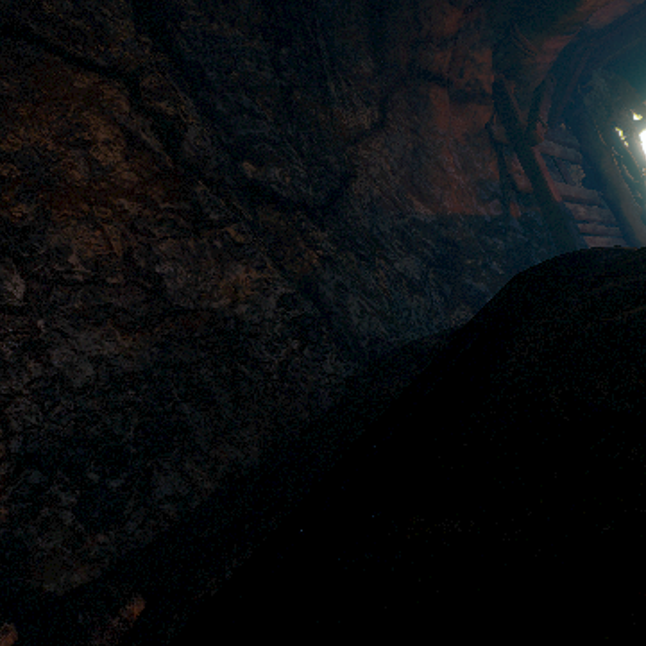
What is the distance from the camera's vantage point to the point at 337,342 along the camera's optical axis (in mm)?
3802

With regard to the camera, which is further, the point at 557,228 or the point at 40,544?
the point at 557,228

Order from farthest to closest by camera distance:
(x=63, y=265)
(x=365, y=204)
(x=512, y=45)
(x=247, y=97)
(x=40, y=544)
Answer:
(x=512, y=45), (x=365, y=204), (x=247, y=97), (x=63, y=265), (x=40, y=544)

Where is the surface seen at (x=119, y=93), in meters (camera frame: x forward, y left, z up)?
(3.71, 1.42, 1.60)

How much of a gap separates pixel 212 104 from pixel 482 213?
4.10 m

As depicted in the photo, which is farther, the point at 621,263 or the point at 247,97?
the point at 247,97

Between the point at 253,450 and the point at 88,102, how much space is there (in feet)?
8.17

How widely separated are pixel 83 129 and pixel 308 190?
79.8 inches

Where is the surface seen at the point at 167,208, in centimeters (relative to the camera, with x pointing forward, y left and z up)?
(368, 105, 78)

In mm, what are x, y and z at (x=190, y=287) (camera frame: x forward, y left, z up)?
(3561, 854, 237)

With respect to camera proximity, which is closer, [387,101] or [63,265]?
[63,265]

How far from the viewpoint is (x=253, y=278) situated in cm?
375

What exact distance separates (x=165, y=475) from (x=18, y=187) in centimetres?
189

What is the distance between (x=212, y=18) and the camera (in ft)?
16.3

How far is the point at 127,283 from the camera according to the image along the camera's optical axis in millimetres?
3398

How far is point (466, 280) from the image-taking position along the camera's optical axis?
7.07 metres

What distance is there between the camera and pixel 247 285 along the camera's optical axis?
371cm

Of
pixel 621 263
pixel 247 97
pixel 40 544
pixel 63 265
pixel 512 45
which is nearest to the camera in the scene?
pixel 621 263

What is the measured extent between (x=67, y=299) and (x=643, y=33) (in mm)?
9094

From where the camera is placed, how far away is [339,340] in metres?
3.86

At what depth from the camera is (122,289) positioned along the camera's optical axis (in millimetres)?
3375

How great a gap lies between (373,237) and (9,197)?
357cm

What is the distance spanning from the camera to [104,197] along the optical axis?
345 cm
